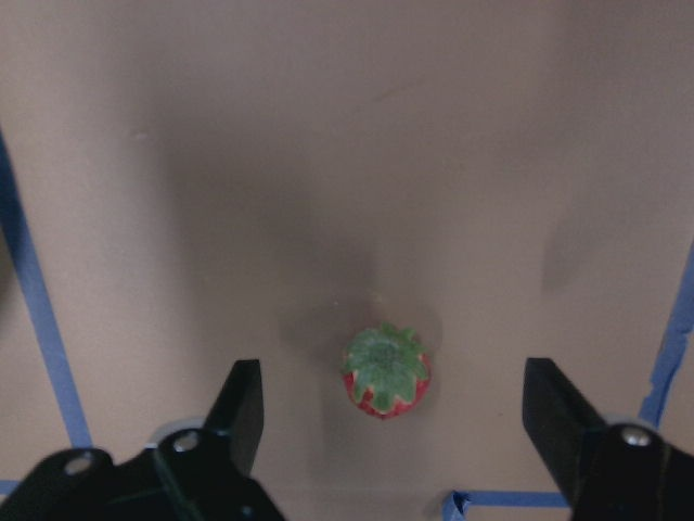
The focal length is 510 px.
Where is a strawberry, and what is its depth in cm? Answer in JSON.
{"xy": [386, 369], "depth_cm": 17.0}
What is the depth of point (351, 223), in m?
0.171
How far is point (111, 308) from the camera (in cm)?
18.9
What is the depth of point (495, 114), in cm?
15.4
